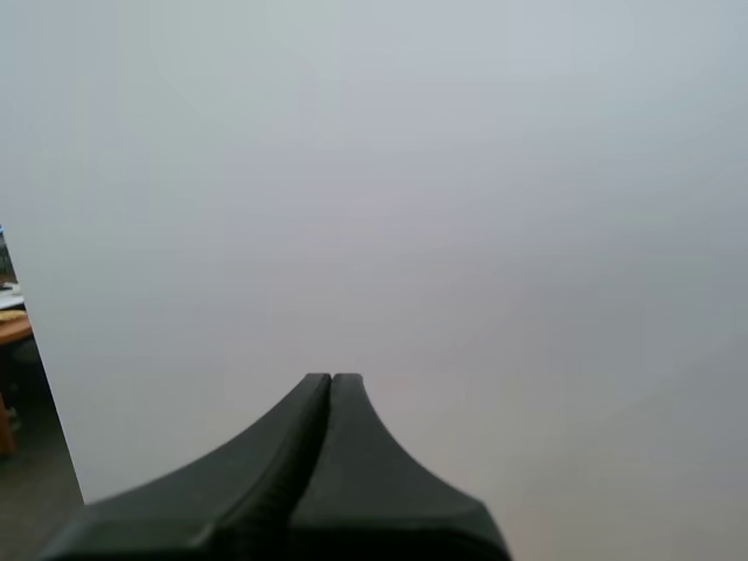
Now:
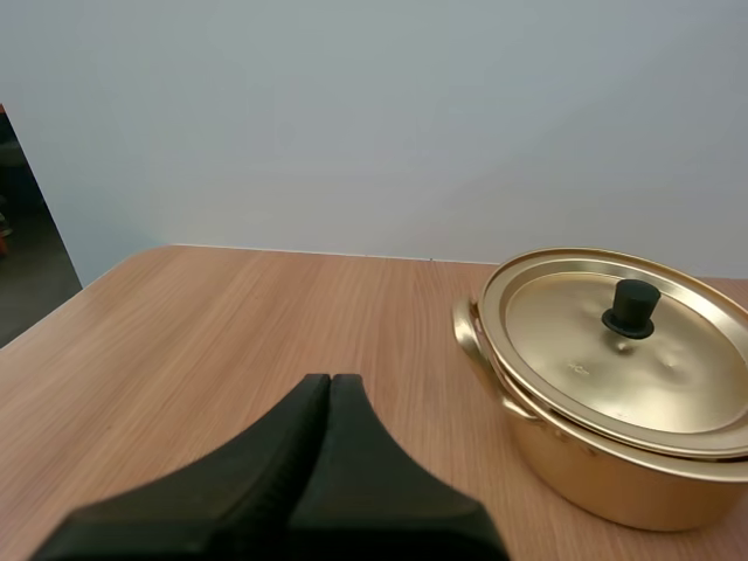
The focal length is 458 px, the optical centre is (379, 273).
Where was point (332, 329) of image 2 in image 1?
out of view
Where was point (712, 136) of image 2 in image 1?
[692, 387]
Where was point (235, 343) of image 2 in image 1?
out of view
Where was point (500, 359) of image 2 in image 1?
out of view
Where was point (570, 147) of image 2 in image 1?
[574, 415]
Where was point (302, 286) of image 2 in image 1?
out of view
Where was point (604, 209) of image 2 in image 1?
[617, 451]
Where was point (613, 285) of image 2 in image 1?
out of view
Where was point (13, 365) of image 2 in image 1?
out of view
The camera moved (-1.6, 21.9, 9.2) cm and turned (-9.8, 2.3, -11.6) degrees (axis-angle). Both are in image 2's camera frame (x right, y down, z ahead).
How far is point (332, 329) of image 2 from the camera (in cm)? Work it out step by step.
In image 1: out of view, so can't triangulate
Estimated depth ≈ 38.3 cm
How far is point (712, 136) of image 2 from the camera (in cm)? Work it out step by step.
In image 1: (692, 387)
Lens distortion: small
Corrected for the turn = (692, 387) rotated by (9.8, -2.3, 11.6) degrees = (635, 360)
Shift in y = 360 - 136 = 224 px
Pixels from centre = 360 - 273 = 87 px
Depth = (focal length · move down - pixels from centre · move ahead) / shift = (458 · 21.9 - 87 · 9.2) / 224 = (10030.2 - 800.4) / 224 = 9229.8 / 224 = 41.2 cm
